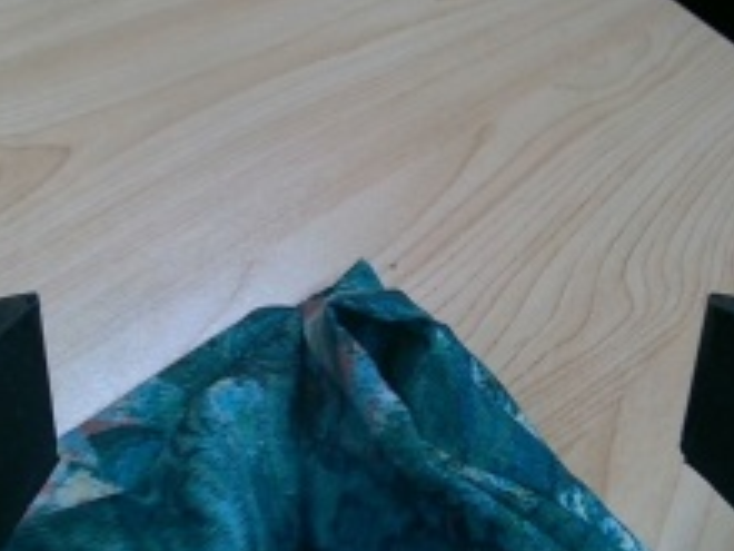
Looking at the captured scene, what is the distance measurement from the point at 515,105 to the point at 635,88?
2.52 inches

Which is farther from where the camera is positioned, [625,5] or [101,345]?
[625,5]

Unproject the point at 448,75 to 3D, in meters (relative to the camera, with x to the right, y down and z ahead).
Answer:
(0.030, -0.076, 0.279)

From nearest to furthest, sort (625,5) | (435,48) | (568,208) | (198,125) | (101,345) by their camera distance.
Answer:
(101,345) < (198,125) < (568,208) < (435,48) < (625,5)

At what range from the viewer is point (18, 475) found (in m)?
0.08

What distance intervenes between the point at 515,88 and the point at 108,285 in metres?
0.18

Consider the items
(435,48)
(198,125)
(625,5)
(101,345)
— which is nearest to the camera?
(101,345)

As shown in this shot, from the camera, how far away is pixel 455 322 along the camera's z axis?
21.3cm

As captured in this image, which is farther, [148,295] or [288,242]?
[288,242]

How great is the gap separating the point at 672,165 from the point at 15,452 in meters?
0.27

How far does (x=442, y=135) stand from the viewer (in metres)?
0.26

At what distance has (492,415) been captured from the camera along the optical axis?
15.7 cm

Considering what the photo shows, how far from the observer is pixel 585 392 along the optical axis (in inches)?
8.38

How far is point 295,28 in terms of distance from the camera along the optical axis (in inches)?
10.56

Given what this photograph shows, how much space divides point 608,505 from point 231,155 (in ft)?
0.48

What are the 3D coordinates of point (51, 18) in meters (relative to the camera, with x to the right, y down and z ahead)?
(-0.105, -0.086, 0.233)

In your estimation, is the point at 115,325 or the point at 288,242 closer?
the point at 115,325

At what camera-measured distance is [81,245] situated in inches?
7.42

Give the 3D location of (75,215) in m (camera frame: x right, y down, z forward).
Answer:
(-0.081, -0.017, 0.193)

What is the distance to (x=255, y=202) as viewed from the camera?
215 mm

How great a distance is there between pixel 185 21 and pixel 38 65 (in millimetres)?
56

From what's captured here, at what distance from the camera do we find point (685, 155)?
294 millimetres

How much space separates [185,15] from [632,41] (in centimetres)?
19.7
